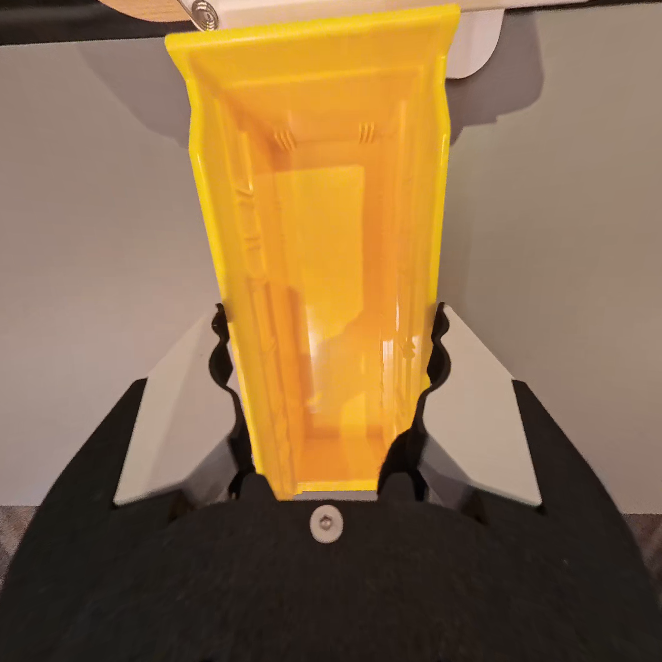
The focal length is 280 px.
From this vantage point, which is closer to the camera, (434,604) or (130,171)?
(434,604)

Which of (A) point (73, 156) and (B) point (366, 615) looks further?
(A) point (73, 156)

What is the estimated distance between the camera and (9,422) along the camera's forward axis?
39.8 cm

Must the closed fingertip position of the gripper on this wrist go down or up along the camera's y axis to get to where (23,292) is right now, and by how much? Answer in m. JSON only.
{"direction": "up", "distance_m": 0.031}

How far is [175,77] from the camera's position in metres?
0.250

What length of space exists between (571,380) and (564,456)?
37.0 centimetres

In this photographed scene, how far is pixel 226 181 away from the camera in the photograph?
138 millimetres

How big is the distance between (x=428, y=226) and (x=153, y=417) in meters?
0.130

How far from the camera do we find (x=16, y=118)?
10.44 inches

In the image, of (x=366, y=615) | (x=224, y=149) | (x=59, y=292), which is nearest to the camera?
(x=366, y=615)

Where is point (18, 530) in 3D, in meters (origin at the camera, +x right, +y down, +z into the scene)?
(-1.657, 1.058, 1.471)

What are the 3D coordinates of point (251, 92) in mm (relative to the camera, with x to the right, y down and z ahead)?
(-40, -119, 138)

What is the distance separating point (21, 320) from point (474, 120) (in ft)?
1.803

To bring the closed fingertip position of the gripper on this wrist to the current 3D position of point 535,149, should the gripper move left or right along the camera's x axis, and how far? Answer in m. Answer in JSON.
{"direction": "right", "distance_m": 0.191}

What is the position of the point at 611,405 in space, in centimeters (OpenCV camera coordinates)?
(35.7, 9.6, 35.4)

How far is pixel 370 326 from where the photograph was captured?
24.8 cm

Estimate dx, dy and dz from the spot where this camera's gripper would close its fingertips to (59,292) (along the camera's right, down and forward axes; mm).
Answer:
(-319, -31, 174)

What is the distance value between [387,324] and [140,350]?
1.033 feet

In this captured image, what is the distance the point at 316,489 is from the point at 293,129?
0.283 metres

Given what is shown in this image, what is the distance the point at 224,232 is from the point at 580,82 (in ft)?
1.098

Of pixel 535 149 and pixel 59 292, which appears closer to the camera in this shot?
pixel 535 149

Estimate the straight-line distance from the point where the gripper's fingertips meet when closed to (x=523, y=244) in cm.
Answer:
25.6

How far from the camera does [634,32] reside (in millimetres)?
229

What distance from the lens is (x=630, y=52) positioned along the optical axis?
0.233m

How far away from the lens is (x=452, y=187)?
274 mm

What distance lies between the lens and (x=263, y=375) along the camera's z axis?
0.587 feet

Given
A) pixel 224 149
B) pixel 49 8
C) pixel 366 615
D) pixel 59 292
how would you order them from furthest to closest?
pixel 59 292, pixel 49 8, pixel 224 149, pixel 366 615
